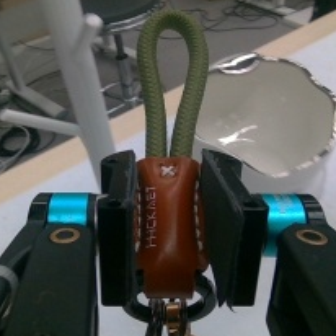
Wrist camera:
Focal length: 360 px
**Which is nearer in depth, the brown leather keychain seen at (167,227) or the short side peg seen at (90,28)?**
brown leather keychain

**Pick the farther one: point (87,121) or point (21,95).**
point (21,95)

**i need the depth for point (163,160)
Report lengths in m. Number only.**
0.11

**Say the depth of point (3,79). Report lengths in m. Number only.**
1.82

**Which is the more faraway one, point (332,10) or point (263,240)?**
point (332,10)

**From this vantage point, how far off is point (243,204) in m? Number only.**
0.08

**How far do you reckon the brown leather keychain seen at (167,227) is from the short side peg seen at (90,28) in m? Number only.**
0.10

